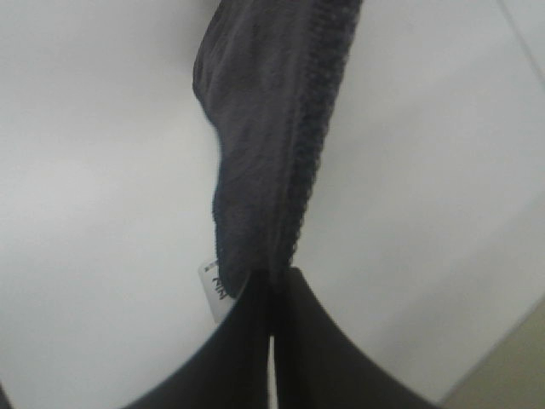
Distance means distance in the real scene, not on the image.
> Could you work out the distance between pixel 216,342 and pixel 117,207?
About 257 mm apart.
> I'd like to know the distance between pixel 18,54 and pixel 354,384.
~341 mm
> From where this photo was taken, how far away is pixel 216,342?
I'd say 80 mm.
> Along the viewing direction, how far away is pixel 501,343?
Estimated at 405 mm.
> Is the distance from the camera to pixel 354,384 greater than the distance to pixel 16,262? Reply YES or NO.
NO.
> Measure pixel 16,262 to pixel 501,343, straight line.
Roughly 416 mm in a straight line.
